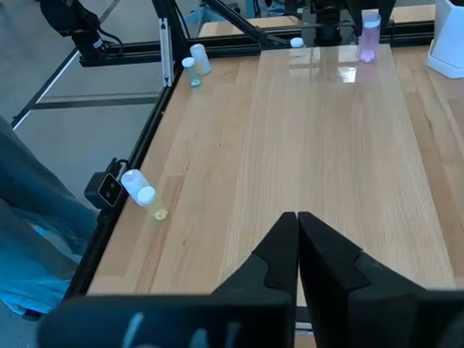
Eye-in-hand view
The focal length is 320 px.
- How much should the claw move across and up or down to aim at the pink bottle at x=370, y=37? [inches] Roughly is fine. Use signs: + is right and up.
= +5, +3
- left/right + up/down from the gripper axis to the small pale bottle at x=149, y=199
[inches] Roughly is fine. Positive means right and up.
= -7, -6
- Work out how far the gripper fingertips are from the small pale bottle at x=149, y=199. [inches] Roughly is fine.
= 16
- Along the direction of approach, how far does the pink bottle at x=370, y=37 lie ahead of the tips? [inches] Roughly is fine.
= 14
